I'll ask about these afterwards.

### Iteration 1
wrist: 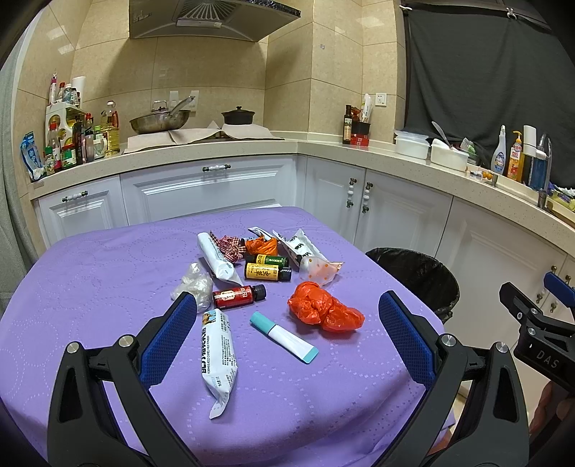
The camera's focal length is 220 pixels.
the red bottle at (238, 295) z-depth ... 27.1 centimetres

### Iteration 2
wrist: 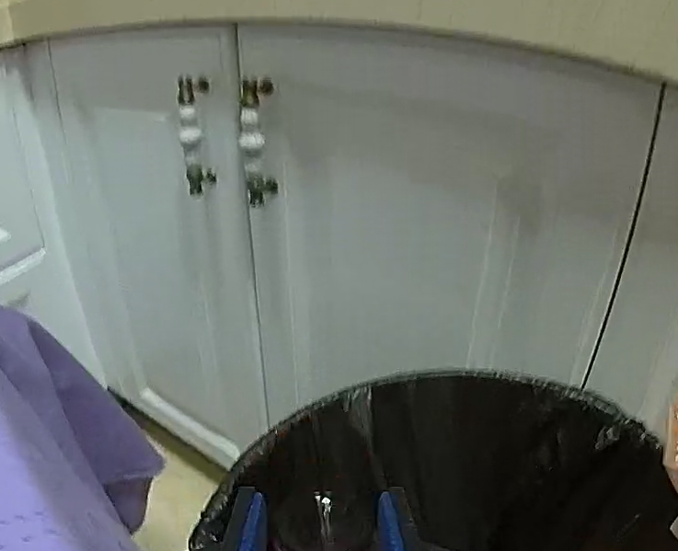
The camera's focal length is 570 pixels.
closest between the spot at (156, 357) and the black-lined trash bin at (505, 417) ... The black-lined trash bin at (505, 417)

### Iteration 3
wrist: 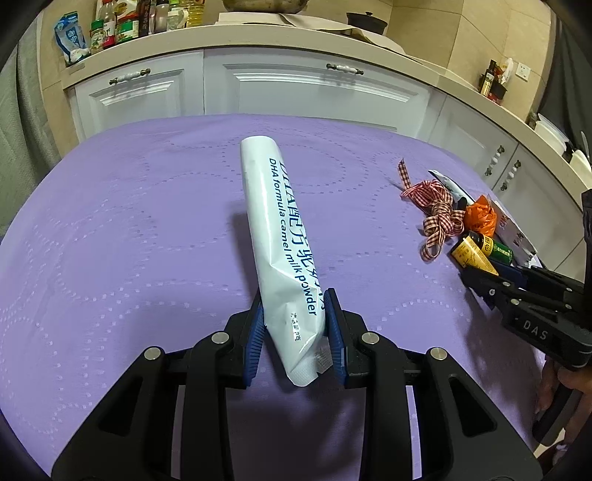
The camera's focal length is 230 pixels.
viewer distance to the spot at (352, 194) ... 21.0 centimetres
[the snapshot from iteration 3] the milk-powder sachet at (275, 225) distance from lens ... 10.9 centimetres
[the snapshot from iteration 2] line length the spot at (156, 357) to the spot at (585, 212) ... 63.7 centimetres

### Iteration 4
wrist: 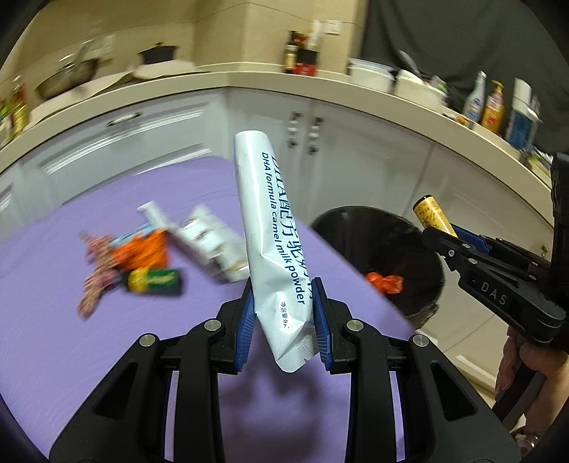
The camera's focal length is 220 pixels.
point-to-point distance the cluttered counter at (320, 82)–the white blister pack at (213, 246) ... 48.7 centimetres

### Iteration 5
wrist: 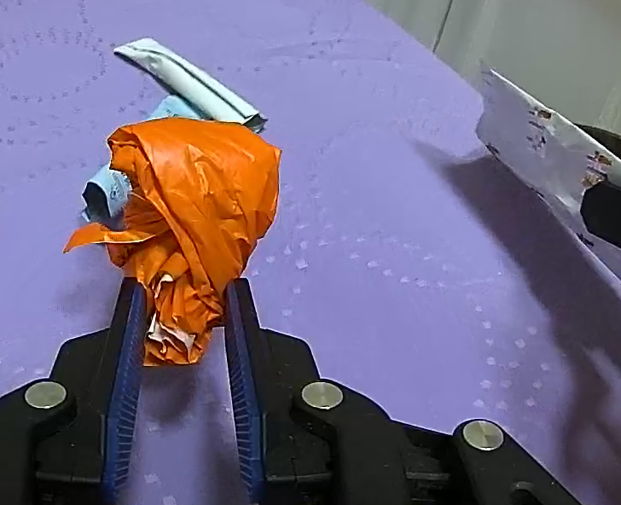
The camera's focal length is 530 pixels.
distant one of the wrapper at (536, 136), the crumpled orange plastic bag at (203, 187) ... The wrapper
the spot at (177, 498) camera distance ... 13.3 centimetres
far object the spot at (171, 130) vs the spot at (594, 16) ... The spot at (594, 16)
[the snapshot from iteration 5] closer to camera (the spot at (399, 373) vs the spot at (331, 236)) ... The spot at (399, 373)
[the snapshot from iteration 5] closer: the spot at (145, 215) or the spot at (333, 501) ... The spot at (333, 501)
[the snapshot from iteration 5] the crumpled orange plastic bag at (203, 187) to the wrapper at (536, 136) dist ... 14.1 centimetres
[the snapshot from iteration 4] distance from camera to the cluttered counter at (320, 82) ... 46.1 centimetres
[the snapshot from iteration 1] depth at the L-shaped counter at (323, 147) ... 87.4 centimetres
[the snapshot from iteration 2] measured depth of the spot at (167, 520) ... 78.7 centimetres
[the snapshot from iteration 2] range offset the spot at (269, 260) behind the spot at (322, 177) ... 8.2 centimetres
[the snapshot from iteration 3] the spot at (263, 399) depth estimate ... 9.2 centimetres
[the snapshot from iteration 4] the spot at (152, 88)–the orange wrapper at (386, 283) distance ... 85.2 centimetres
